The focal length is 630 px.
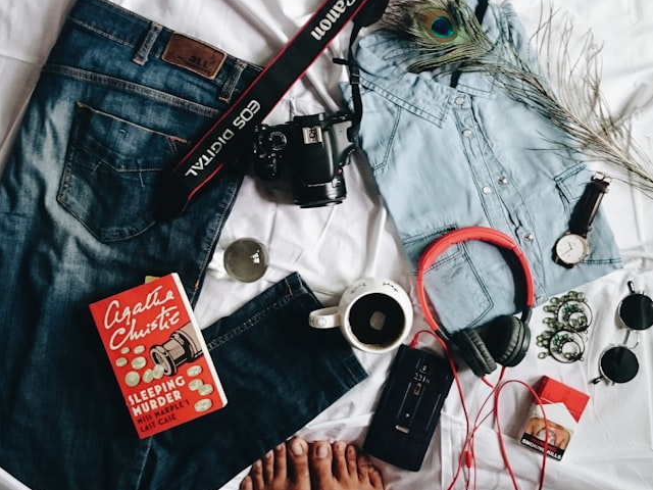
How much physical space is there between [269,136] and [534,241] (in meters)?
0.50

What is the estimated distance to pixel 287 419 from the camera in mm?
1107

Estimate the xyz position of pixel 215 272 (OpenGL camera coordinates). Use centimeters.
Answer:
(-19, -5, -111)

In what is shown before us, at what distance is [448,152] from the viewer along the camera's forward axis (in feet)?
3.66

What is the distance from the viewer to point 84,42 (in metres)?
1.09

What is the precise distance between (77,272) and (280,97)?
459 mm

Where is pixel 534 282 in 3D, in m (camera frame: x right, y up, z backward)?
(0.37, -0.07, -1.11)

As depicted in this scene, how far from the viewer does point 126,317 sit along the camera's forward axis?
1.07 metres

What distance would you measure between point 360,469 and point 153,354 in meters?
0.44

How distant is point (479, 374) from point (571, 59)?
1.96 feet

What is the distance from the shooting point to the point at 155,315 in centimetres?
107

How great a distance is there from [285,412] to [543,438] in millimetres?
457

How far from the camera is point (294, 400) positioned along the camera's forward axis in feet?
3.64

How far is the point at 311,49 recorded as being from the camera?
1.11 m

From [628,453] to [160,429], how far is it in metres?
0.82

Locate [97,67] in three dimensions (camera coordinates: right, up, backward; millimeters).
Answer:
(-388, 300, -1083)

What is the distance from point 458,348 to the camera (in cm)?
109

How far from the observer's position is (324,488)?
117cm
